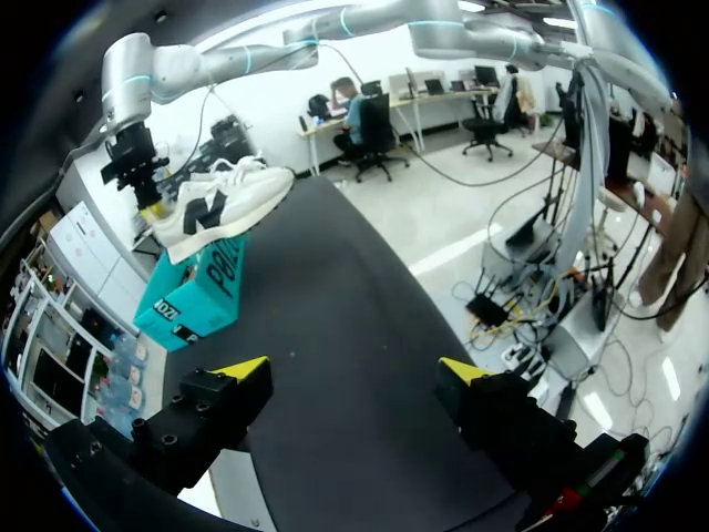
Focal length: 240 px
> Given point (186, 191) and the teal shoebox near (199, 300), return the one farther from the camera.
The teal shoebox near (199, 300) lies farther out.
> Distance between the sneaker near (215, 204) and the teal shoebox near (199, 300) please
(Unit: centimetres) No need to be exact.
Estimated: 24 cm.
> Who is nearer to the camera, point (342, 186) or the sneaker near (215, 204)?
The sneaker near (215, 204) is nearer.
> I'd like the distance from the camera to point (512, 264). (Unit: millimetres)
The camera is 869 mm from point (512, 264).
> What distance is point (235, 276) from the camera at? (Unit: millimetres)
Depth: 587 mm.
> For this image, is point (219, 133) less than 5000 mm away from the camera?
yes
